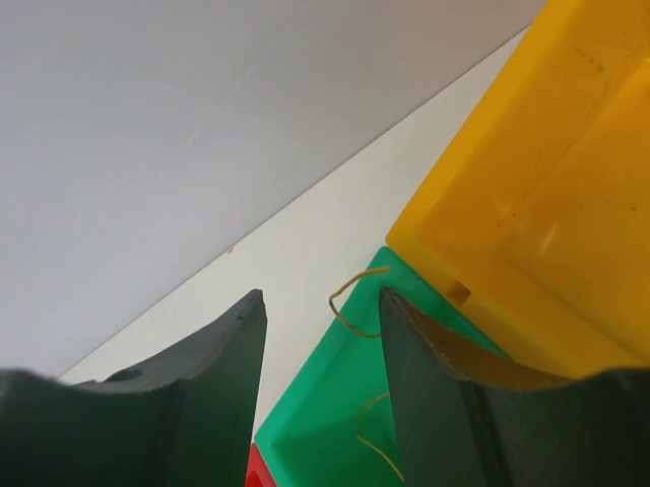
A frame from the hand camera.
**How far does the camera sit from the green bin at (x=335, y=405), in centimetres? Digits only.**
20.3

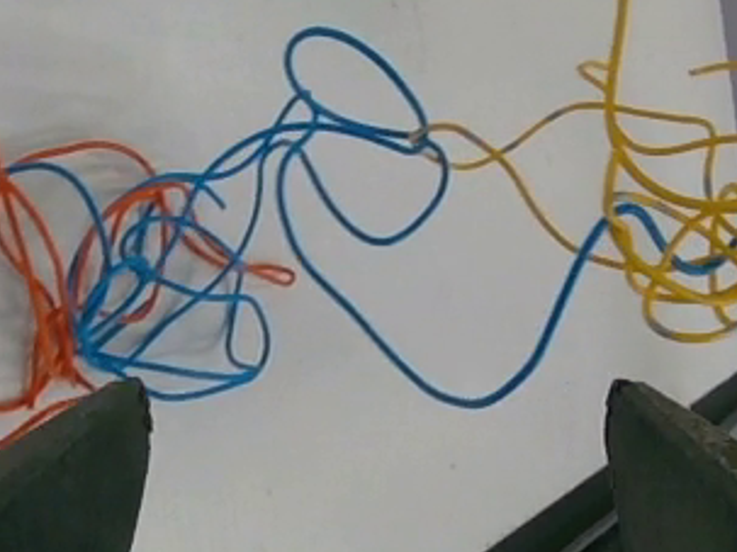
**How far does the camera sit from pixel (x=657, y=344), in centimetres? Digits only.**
59.7

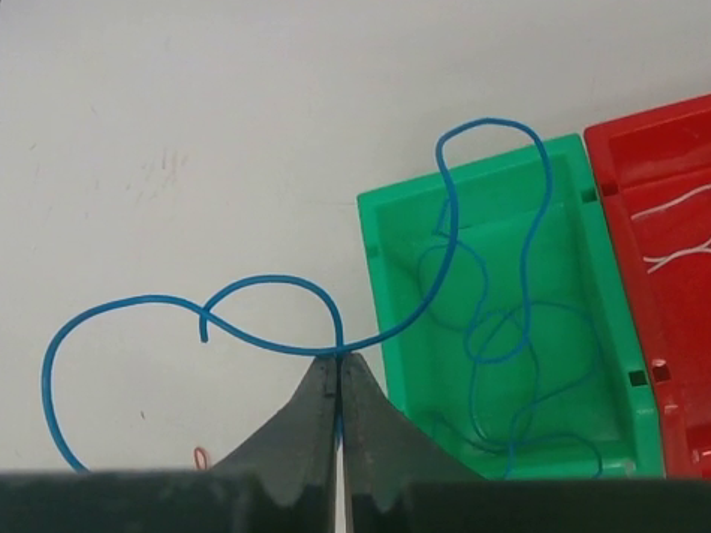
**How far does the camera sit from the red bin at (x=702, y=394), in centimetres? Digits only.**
31.1

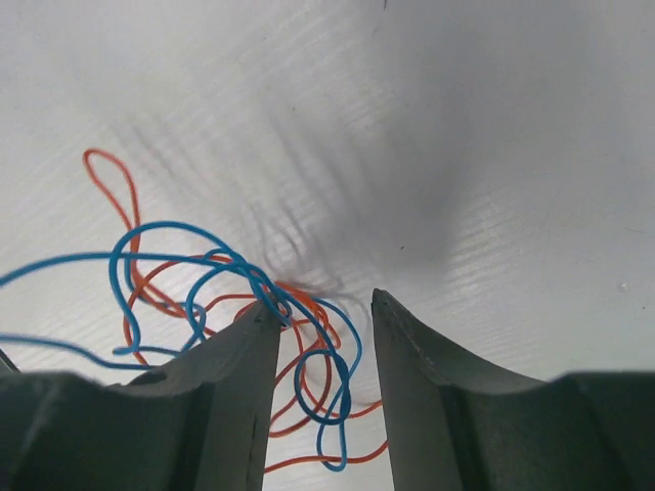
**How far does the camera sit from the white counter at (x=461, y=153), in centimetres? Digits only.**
14.2

